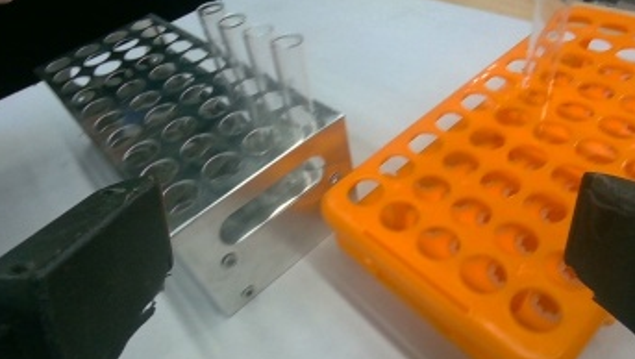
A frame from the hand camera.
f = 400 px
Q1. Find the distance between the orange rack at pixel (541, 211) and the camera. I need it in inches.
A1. approx. 6.7 inches

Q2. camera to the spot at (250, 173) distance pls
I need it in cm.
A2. approx. 18.6 centimetres

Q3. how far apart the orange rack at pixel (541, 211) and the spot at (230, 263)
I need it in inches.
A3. approx. 5.8 inches

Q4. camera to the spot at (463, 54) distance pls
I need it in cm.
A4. approx. 35.1 centimetres

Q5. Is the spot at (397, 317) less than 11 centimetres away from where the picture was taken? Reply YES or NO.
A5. NO

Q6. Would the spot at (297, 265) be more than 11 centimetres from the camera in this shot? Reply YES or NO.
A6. YES

